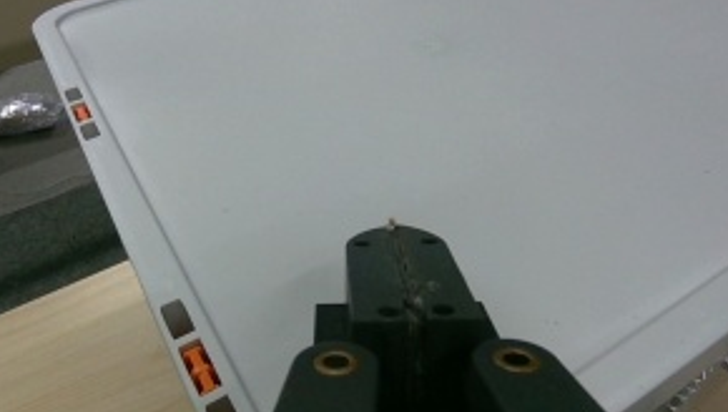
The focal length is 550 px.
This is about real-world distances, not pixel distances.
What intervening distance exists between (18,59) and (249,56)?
1.374 meters

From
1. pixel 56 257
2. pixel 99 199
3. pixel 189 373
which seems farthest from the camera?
pixel 99 199

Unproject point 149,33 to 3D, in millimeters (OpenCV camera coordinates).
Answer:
(-86, -69, 219)

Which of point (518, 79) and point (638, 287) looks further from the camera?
point (518, 79)

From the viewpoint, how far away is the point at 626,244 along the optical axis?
12.6 cm

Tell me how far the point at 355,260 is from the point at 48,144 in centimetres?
184.9

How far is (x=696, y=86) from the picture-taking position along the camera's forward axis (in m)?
0.171

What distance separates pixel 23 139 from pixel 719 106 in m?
1.928

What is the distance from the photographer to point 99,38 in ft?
0.714

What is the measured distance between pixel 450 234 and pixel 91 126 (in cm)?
11.6

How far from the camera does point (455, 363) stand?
0.075m

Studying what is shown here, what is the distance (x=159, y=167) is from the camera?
155mm

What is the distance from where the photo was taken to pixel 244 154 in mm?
158

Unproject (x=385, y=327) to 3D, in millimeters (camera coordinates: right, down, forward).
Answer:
(3, 17, 74)

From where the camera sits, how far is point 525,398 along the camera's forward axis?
6.1cm

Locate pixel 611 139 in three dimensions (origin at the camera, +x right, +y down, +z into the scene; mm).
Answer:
(69, -19, 156)

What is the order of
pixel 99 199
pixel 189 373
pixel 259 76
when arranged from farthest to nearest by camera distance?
pixel 99 199 > pixel 259 76 > pixel 189 373

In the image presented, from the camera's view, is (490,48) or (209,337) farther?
(490,48)

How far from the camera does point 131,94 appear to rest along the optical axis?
0.604 ft

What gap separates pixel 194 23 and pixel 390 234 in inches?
6.39

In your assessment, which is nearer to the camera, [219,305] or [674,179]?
[219,305]

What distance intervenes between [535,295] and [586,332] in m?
0.013

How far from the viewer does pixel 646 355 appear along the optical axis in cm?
8.8
